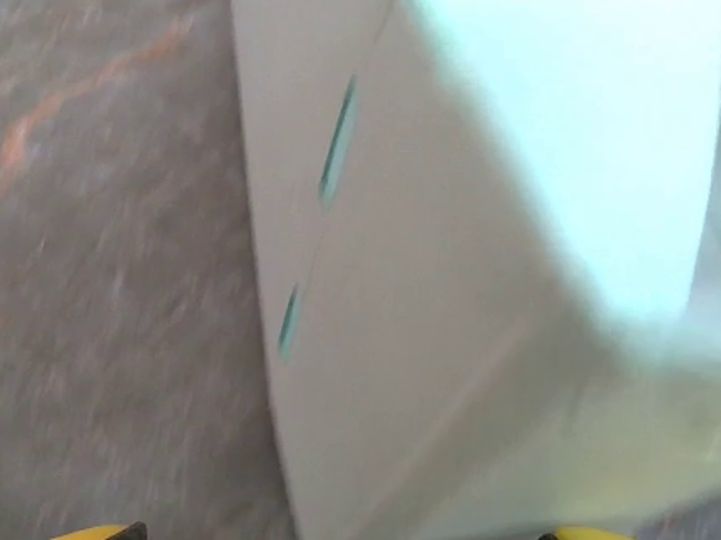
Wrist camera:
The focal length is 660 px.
Question: Determine whether the spot at 132,462 is positioned at a distance of less than 300 mm from the camera. Answer yes or no.
Answer: Yes

Question: Next, the distance between the spot at 84,109 and the spot at 502,385.
Answer: Roughly 193 mm

Question: The spot at 89,514 or the spot at 84,109, farther from camera?
Answer: The spot at 84,109

Question: Camera-to-spot at 258,497 range?
Answer: Roughly 145 mm

Question: Is it the spot at 502,385 or the spot at 168,440 that's closer to the camera?
Answer: The spot at 502,385

Question: I'd like the distance from the camera to the spot at 163,34.
Answer: Roughly 238 mm

